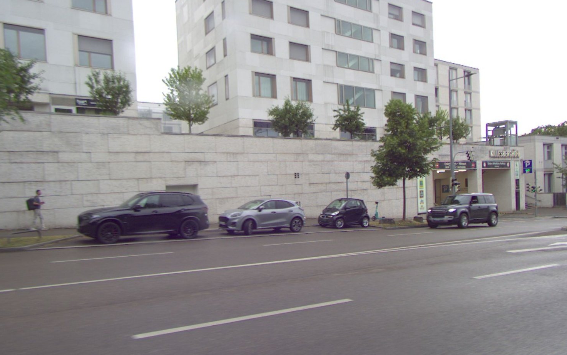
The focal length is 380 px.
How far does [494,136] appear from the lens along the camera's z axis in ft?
151

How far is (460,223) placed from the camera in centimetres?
2075

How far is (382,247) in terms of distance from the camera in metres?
10.8

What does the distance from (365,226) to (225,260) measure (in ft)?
42.8

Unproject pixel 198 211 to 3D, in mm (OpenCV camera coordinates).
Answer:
(-3371, 1292, 14834)

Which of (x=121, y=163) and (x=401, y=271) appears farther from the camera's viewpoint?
(x=121, y=163)

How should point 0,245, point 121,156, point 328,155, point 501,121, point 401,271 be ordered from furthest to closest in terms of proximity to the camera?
point 501,121 → point 328,155 → point 121,156 → point 0,245 → point 401,271

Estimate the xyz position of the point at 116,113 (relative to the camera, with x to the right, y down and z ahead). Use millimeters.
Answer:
(-8962, -3296, 19999)

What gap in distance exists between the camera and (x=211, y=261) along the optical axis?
342 inches

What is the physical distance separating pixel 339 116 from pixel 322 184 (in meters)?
6.33

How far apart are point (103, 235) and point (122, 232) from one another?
63cm

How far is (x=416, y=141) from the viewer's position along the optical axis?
22474 millimetres

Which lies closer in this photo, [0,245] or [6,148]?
[0,245]

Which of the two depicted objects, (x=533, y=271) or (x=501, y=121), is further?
(x=501, y=121)

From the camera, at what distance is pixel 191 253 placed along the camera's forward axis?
391 inches

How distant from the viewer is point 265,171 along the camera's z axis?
25382mm

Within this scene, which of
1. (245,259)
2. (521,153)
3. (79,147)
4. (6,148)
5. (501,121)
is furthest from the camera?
(521,153)

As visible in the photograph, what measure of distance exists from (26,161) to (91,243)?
8.29 meters

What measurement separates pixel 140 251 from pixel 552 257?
10524mm

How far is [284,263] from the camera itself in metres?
8.38

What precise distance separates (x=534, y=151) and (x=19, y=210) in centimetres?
5370

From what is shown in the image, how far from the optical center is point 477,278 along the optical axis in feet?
22.9

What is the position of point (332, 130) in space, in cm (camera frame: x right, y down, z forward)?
(451, -419, 3574)
